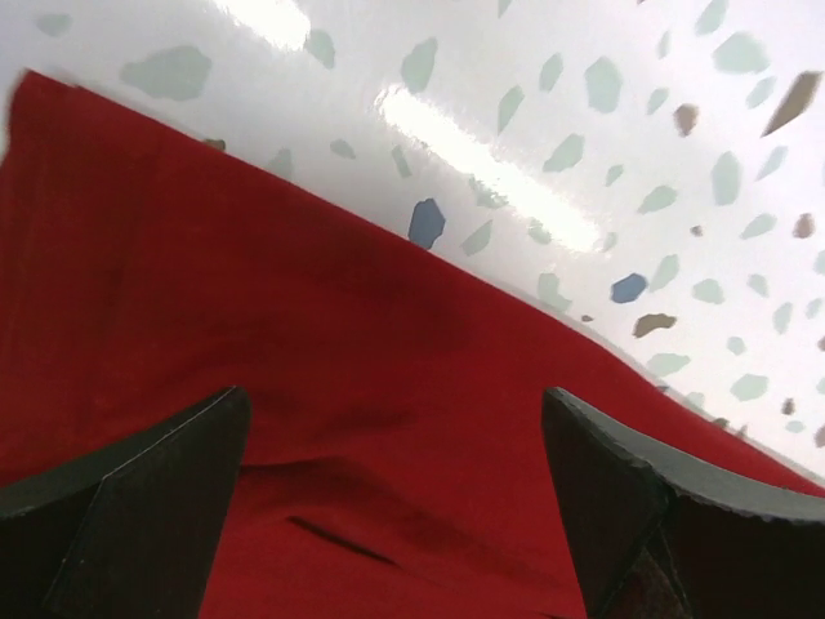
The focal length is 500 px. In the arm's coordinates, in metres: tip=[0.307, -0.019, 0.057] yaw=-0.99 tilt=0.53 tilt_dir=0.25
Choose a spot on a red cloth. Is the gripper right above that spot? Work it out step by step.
Red cloth: pixel (170, 274)
Spot straight below the gripper: (377, 346)
Error right in the image ~ -0.066 m
Error up in the image ~ 0.030 m
Image right, in the arm's axes = (cos(yaw), sin(yaw)) = (cos(-0.99), sin(-0.99)) = (0.549, -0.836)
Image up, in the arm's axes = (-sin(yaw), cos(yaw)) = (0.836, 0.549)
Move = error right * image right + error up * image up = -0.066 * (0.549, -0.836) + 0.030 * (0.836, 0.549) = (-0.011, 0.072) m
Goal = tip + move = (0.307, -0.019) + (-0.011, 0.072) = (0.296, 0.053) m
Length of the move = sqrt((-0.011)**2 + 0.072**2) = 0.073 m
Lined up (within 0.02 m)? 0.073 >= 0.02, so no
